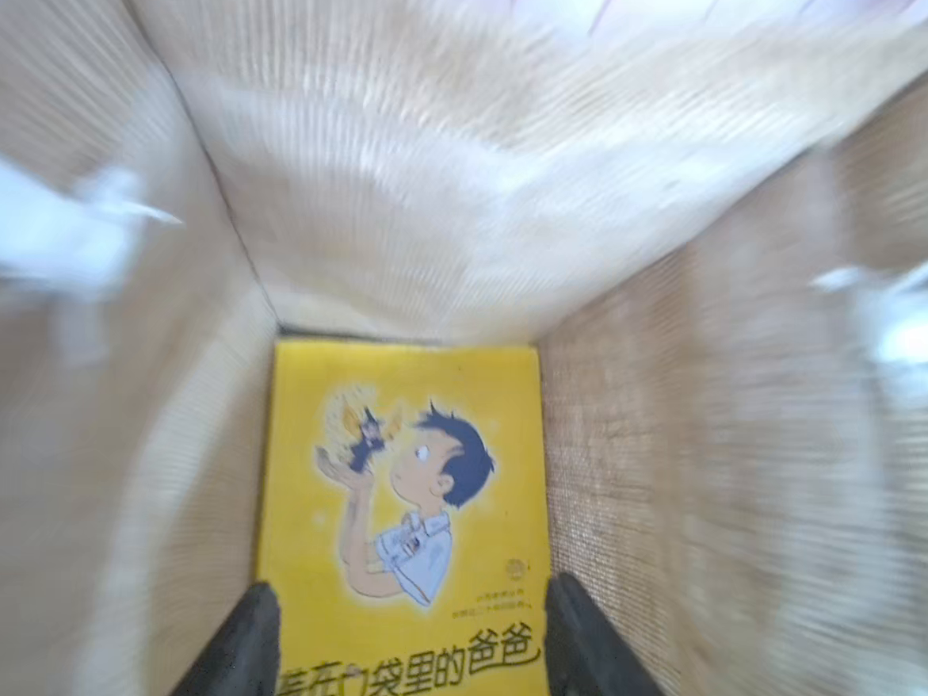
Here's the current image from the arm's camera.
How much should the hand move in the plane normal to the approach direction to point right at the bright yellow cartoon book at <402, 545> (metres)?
left by 0.005 metres and down by 0.133 metres
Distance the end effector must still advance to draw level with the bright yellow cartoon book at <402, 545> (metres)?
0.120 metres
